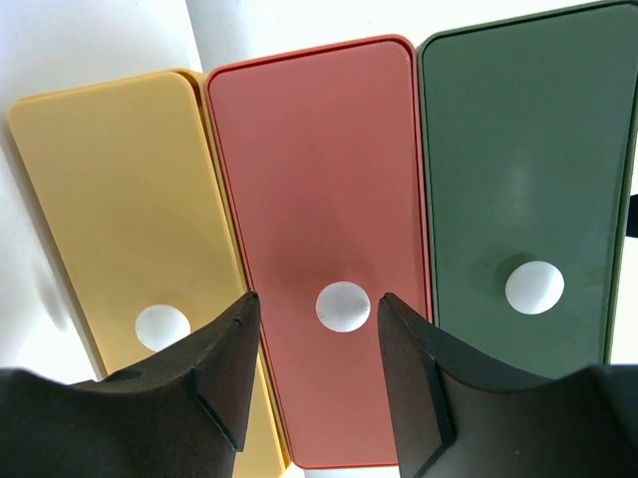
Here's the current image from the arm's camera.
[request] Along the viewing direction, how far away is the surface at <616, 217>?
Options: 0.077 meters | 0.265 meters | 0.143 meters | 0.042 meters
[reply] 0.143 meters
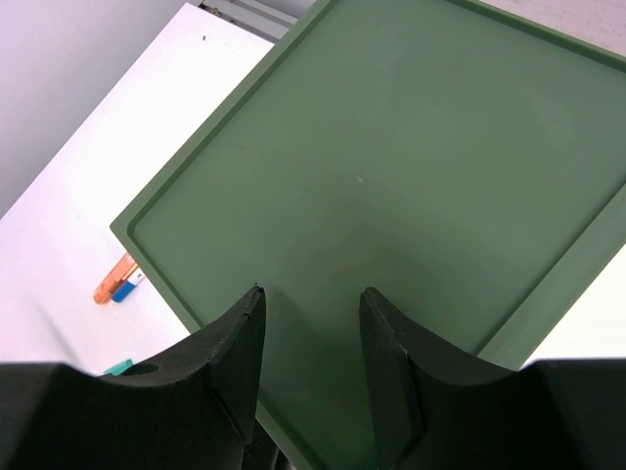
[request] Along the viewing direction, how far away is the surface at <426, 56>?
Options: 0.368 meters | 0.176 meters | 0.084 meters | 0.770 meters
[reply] 0.176 meters
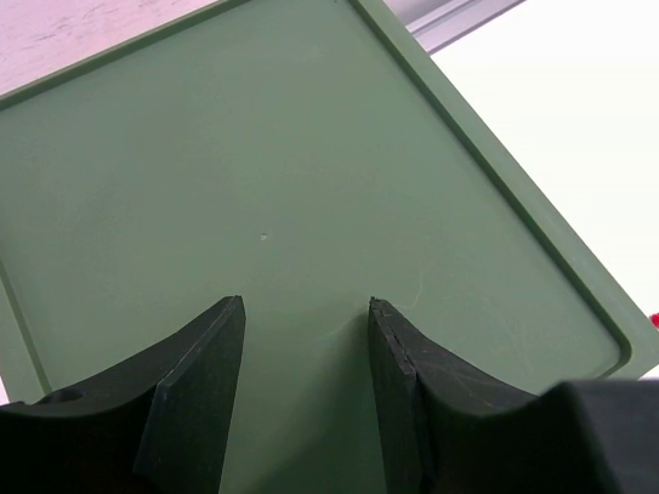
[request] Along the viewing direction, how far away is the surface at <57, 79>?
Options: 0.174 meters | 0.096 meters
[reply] 0.174 meters
